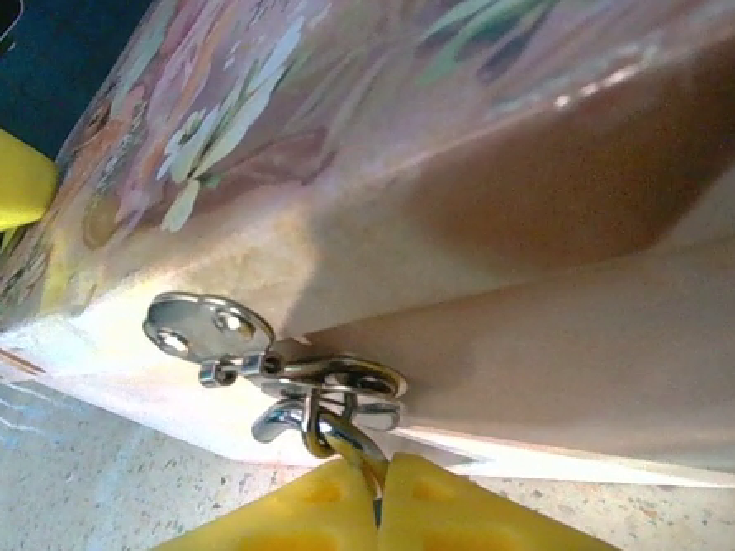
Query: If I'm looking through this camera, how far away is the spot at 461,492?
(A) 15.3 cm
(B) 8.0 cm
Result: (B) 8.0 cm
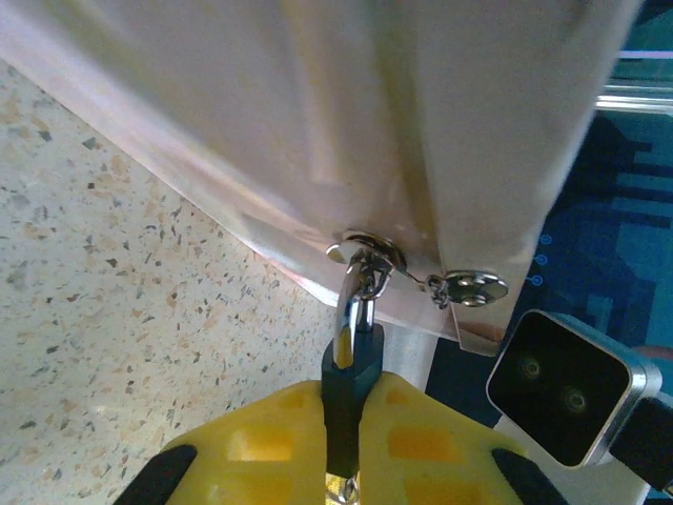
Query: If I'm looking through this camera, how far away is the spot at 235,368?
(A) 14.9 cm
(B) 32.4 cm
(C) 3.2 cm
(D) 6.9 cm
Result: (A) 14.9 cm
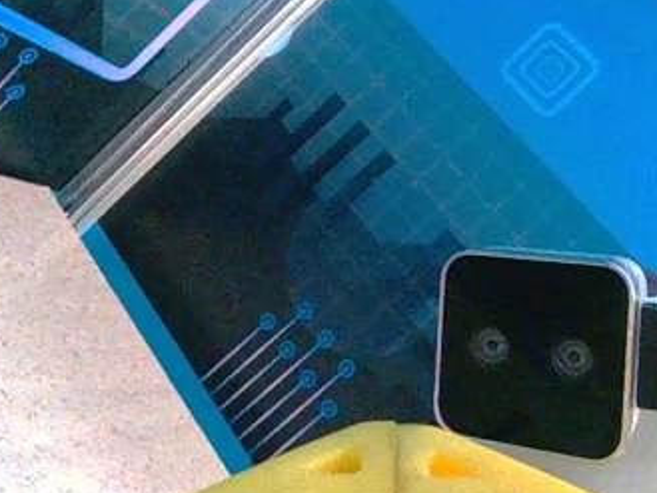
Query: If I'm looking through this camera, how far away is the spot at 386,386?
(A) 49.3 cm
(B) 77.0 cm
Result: (B) 77.0 cm
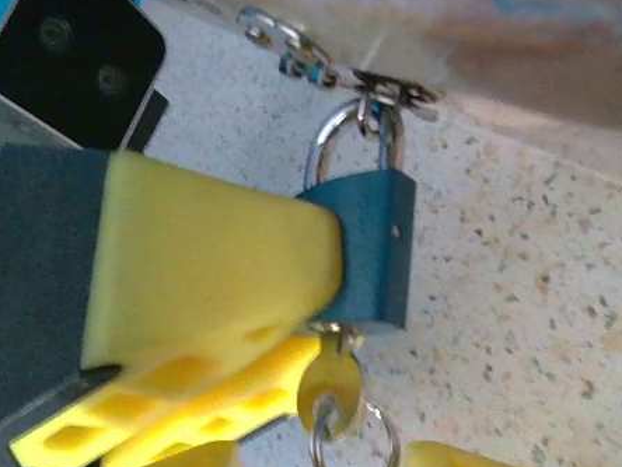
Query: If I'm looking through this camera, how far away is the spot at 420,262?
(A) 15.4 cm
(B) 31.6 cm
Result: (A) 15.4 cm
